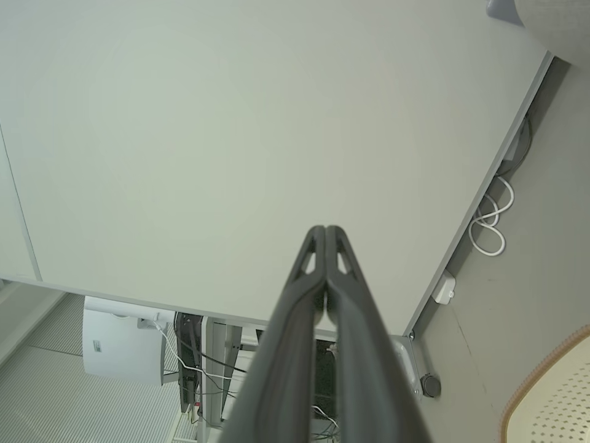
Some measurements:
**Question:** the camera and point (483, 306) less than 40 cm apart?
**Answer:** No

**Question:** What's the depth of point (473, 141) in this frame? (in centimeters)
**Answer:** 65.0 cm

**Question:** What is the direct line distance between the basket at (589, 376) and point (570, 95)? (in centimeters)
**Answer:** 55.2 cm

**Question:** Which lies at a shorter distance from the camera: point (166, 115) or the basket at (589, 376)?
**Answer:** The basket at (589, 376)

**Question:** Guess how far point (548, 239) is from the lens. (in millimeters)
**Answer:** 561 mm

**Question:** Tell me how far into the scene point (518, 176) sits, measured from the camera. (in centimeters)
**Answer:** 67.8 cm

